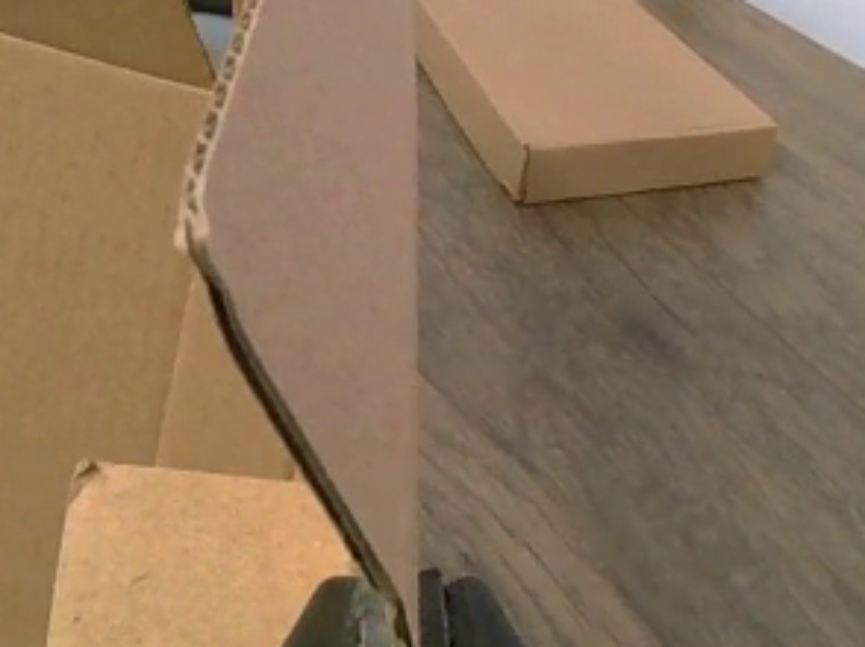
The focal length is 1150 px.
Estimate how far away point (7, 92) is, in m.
0.203
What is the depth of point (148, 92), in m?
0.200
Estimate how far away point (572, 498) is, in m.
0.391
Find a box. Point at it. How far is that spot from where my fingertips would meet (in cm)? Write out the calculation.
Where the fingertips would meet: pixel (398, 646), depth ≈ 9.5 cm
Box: pixel (572, 92), depth ≈ 58.8 cm
Forward = object depth − fingertip depth = 58.8 − 9.5 = 49.3 cm
Right of the fingertips ≈ 9.7 cm
Down from the fingertips ≈ -10.6 cm
Straight-line distance = √(forward² + right² + down²) = √(49.3² + 9.7² + (-10.6)²) = 51.4 cm
